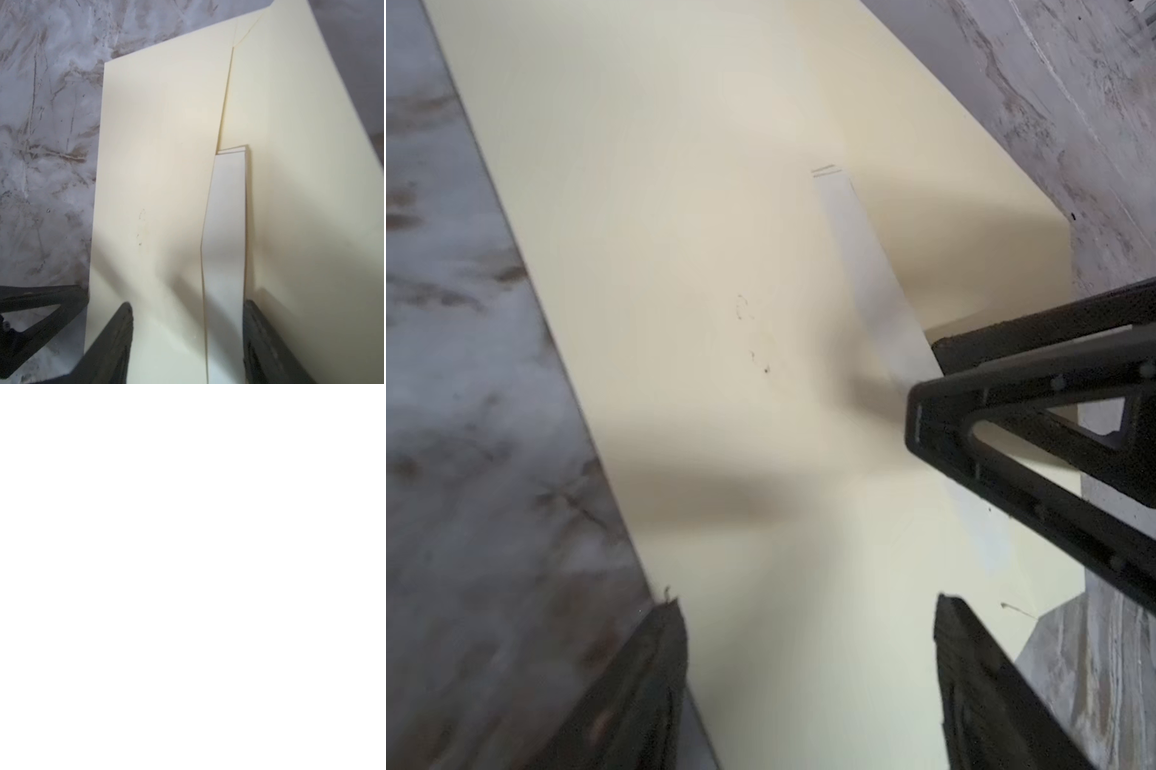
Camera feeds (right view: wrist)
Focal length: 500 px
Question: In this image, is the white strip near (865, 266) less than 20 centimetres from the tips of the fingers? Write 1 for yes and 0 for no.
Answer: 1

